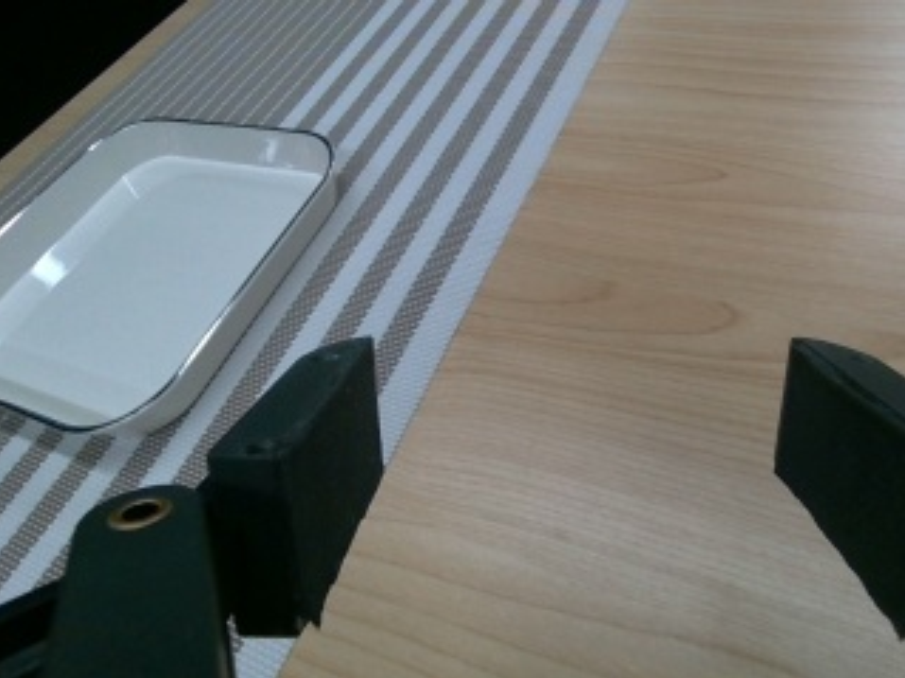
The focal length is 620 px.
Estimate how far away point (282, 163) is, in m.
0.29
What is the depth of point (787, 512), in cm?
15.8
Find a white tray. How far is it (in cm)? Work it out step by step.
Position in the image: (95, 313)
Endpoints: (5, 405), (280, 130)
Size in pixels = √((280 - 5)² + (405 - 130)²) = 389 px
True size ≈ 15.8 cm
Distance from the camera = focal length × true size / size in pixels = 620 × 15.8 / 389 = 25.2 cm
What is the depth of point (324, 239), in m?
0.26
